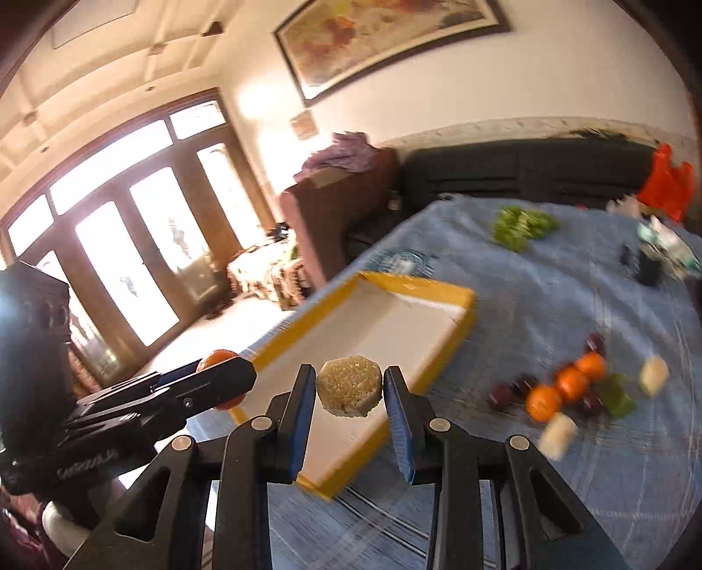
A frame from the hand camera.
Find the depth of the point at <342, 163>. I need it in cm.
145 cm.

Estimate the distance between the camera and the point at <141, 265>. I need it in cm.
235 cm.

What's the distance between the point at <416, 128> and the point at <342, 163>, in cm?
70 cm.

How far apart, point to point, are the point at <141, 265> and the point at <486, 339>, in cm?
323 cm.

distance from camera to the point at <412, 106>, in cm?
149 cm.

